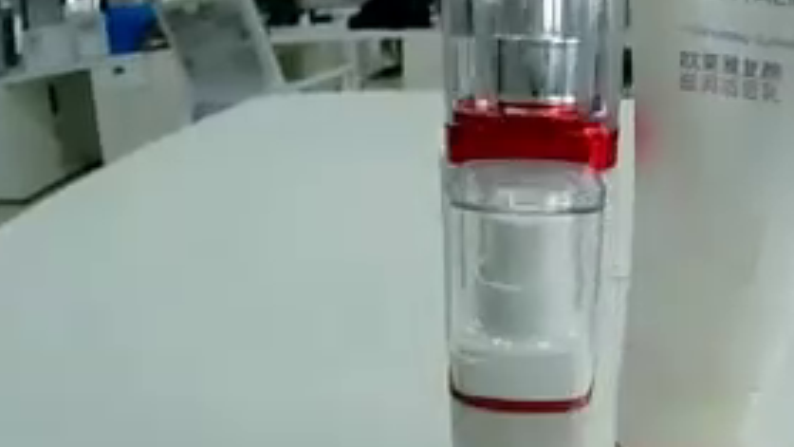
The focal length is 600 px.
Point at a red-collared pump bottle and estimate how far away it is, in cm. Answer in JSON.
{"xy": [527, 4], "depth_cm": 11.5}
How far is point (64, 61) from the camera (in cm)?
237.9
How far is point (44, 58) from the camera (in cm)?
239.2
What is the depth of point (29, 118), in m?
2.723
